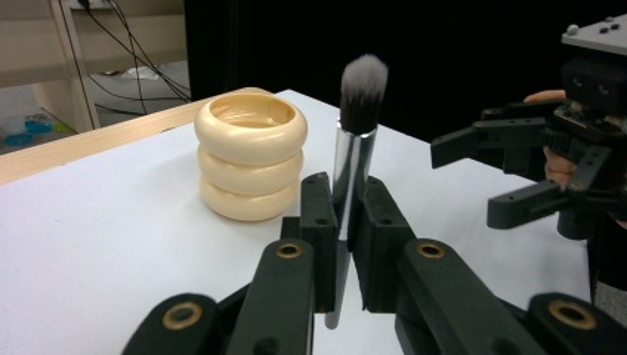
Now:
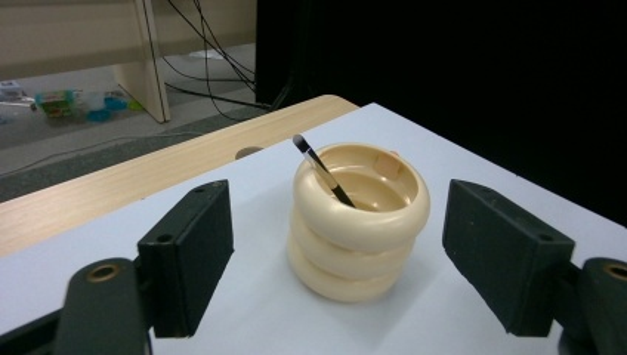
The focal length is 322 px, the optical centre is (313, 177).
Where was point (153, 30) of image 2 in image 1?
[77, 47]
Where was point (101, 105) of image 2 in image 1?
[21, 129]
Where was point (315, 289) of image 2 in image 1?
[224, 212]
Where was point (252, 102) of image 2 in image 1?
hidden
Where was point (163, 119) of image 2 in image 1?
hidden
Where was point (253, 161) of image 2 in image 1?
[174, 134]
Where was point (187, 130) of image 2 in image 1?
hidden
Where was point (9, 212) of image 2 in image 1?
out of view
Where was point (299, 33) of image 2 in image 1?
[229, 45]
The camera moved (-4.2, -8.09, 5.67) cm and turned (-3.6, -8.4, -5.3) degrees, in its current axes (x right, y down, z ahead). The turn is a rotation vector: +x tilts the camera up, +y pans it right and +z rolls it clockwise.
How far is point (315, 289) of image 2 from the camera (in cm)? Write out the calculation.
Same point in image 1: (224, 212)
Lens distortion: small
Without the rotation = (224, 212) rotated by (3.6, 8.4, 5.3) degrees = (272, 185)
Parallax in y = 185 - 289 = -104 px
Pixels from centre = 185 - 177 = 8 px
Depth = (focal length * move down - pixels from centre * move ahead) / parallax = (322 * (-8.09) - 8 * 5.67) / (-104) = (-2604.98 - 45.36) / (-104) = -2650.34 / (-104) = 25.5 cm
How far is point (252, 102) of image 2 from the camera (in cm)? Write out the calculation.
Same point in image 1: hidden, so can't triangulate
Depth ~ 191.6 cm
